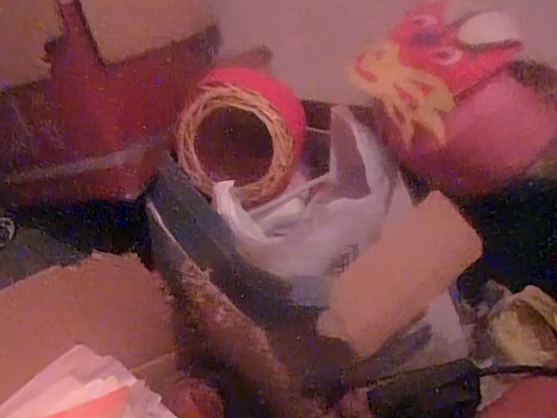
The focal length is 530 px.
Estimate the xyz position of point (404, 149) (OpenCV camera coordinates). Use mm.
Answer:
(123, -59, 532)

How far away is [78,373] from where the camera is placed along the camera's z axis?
0.590 m

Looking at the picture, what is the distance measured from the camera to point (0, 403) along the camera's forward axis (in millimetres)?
569

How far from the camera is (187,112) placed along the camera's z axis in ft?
1.795

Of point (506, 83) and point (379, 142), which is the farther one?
point (379, 142)

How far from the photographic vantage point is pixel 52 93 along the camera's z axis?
54.0cm

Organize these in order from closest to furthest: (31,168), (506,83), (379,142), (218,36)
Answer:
(506,83) → (379,142) → (31,168) → (218,36)

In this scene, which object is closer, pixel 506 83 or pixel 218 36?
pixel 506 83

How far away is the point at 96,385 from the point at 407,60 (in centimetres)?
47.5

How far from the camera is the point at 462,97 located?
490 millimetres

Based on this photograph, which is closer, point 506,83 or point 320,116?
point 506,83

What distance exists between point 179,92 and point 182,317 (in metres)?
0.247

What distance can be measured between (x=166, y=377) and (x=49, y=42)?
385 mm

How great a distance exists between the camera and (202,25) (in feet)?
2.071

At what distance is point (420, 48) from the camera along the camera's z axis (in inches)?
19.72

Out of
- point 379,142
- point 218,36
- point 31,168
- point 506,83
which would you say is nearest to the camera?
point 506,83

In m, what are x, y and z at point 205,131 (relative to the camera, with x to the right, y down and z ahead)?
(-0.078, -0.082, 0.565)

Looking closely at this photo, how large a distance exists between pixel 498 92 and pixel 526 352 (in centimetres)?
38.9

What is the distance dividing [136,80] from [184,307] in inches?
9.72

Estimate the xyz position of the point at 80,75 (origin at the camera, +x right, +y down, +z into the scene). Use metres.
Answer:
(-0.200, -0.135, 0.532)

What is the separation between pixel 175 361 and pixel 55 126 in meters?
0.295

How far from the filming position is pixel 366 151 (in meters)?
0.546

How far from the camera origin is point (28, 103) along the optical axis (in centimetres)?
55.3
